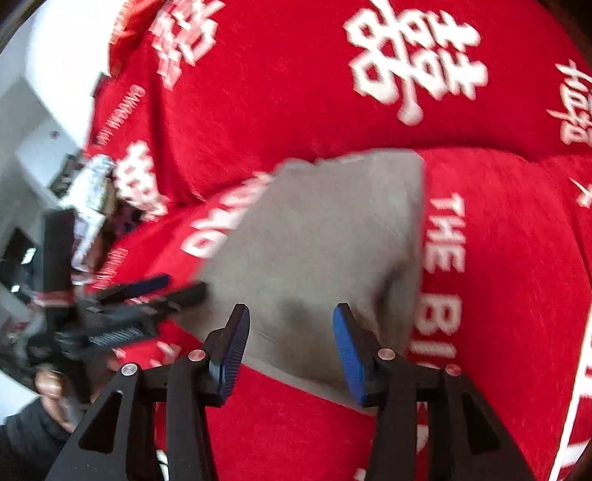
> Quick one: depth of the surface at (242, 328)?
around 10.3 cm
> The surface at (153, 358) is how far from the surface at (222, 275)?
around 18.9 cm
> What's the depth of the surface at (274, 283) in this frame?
around 17.3 cm
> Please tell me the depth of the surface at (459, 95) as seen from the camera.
around 20.5 cm
